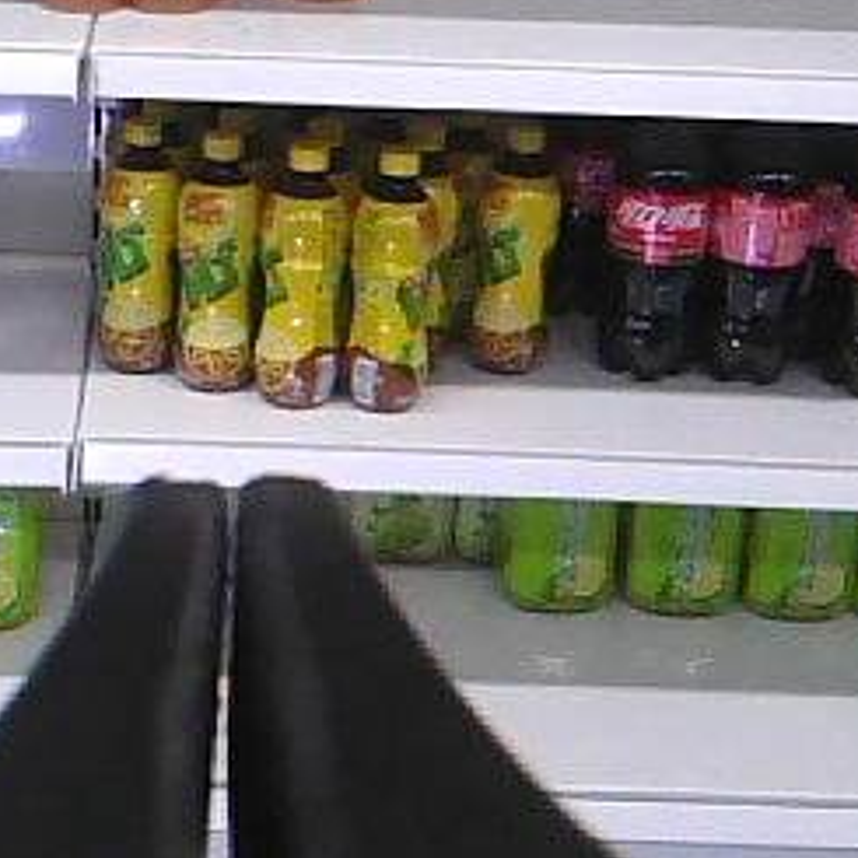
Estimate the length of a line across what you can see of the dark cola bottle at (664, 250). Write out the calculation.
Real size ≈ 7.2 cm
Endpoints: (608, 245), (702, 255)
Size in pixels = sqrt((702 - 608)^2 + (255 - 245)^2) = 95 px
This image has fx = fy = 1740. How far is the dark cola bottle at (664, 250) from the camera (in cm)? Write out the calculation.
Distance = focal length * real size / size in pixels = 1740 * 7.2 / 95 = 131.9 cm
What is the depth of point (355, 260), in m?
1.308
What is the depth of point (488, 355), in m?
1.402
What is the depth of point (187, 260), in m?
1.327
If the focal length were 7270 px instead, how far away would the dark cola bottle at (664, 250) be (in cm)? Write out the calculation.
Distance = focal length * real size / size in pixels = 7270 * 7.2 / 95 = 551.0 cm
